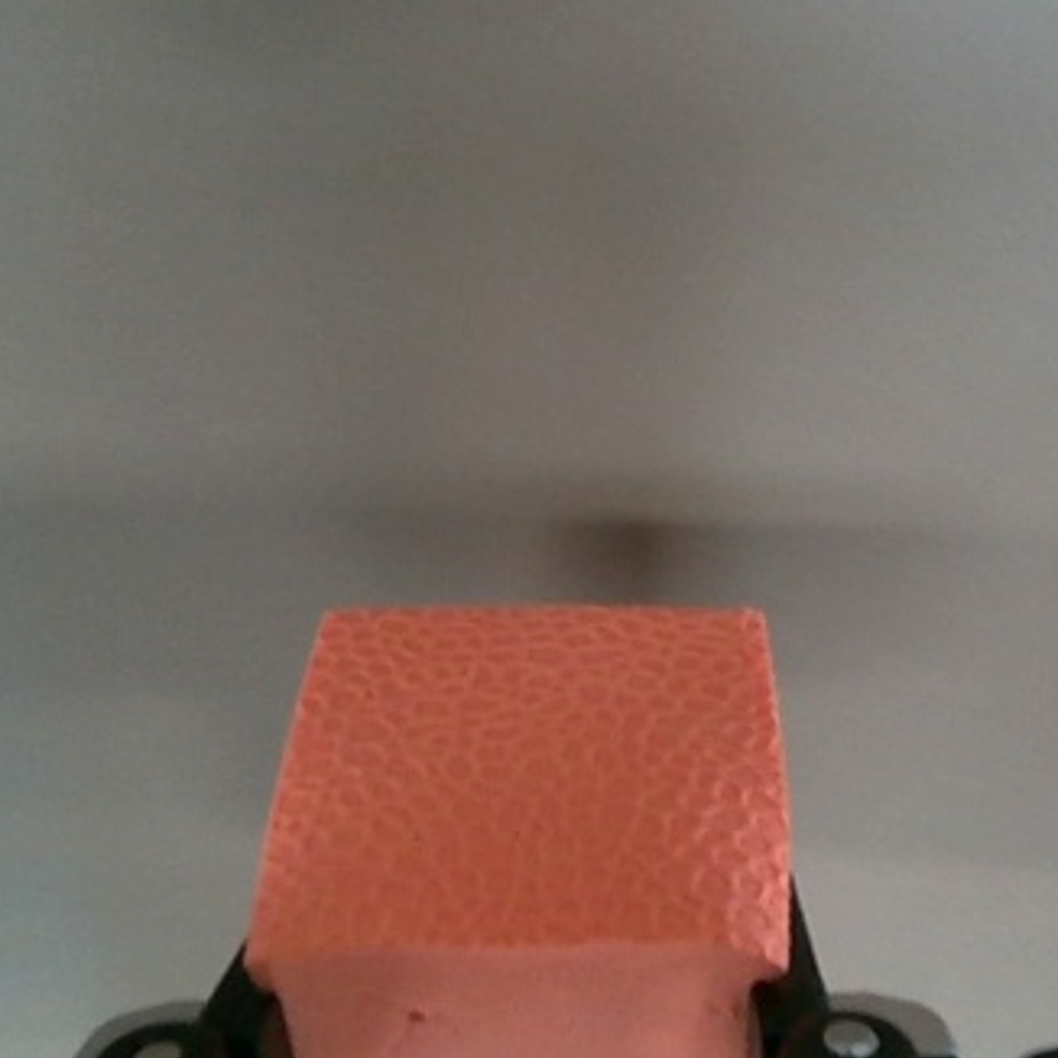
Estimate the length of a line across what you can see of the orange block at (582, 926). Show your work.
Actual size ≈ 5.4 cm
Edge pixels: (254, 926), (787, 926)
Size in pixels = 787 − 254 = 533 px
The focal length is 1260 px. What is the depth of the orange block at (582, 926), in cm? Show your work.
Depth = focal length × actual size / size in pixels = 1260 × 5.4 / 533 = 12.8 cm
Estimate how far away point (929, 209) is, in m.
0.190
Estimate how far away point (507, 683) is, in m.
0.153
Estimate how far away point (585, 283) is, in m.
0.199
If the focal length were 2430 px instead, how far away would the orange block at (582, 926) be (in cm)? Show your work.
Depth = focal length × actual size / size in pixels = 2430 × 5.4 / 533 = 24.6 cm
